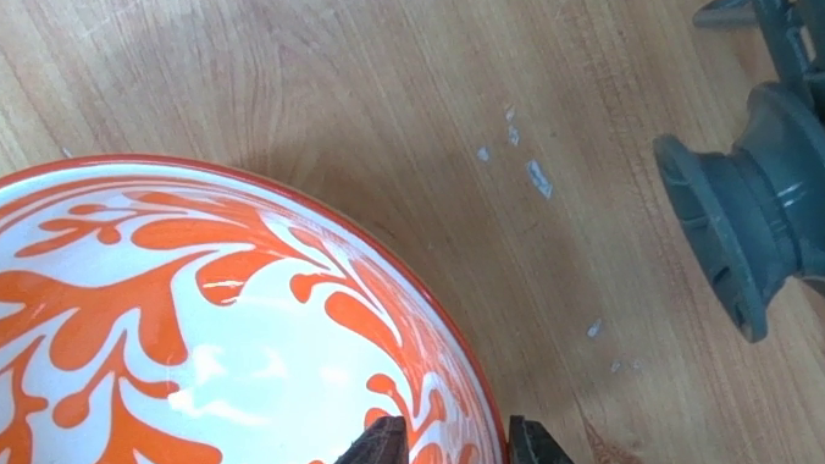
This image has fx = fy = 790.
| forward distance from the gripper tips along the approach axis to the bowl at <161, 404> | 1.9 cm |
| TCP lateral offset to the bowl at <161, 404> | 6.5 cm to the left |
